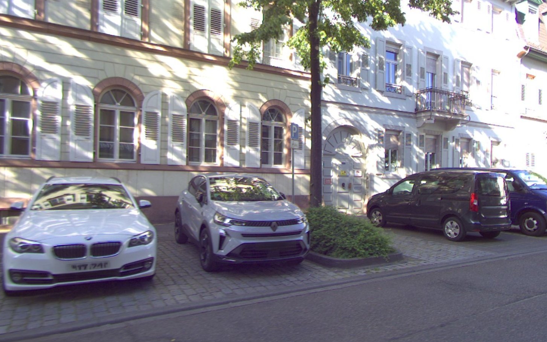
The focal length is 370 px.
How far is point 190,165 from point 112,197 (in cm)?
418

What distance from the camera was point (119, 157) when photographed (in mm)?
11152

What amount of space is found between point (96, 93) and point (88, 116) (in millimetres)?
783

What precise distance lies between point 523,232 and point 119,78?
12461 mm

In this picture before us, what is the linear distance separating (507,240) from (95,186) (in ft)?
32.0

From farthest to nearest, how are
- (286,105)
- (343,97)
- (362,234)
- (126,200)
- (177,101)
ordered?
(343,97)
(286,105)
(177,101)
(362,234)
(126,200)

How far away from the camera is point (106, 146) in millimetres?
11477

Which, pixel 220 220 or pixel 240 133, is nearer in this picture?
pixel 220 220

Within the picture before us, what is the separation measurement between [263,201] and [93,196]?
3392 millimetres

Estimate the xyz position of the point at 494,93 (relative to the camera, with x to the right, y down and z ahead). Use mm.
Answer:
(12508, -4225, 20843)

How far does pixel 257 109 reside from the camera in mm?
13137

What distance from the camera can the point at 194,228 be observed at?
6.91 metres

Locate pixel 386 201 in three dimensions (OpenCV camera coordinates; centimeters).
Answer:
(353, 92, 1159)

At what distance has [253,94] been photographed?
13110 mm

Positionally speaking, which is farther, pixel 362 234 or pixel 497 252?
pixel 497 252

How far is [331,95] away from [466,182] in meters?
6.79

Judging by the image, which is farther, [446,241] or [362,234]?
[446,241]

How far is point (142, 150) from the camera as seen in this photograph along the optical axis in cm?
1122

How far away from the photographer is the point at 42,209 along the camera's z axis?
5371 millimetres

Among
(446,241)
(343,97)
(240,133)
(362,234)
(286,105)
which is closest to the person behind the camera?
(362,234)

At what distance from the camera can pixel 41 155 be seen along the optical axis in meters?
9.97

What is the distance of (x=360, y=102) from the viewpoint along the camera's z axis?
15.5 m

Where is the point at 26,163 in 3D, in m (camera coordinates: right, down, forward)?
(-6.46, -0.20, 9.85)
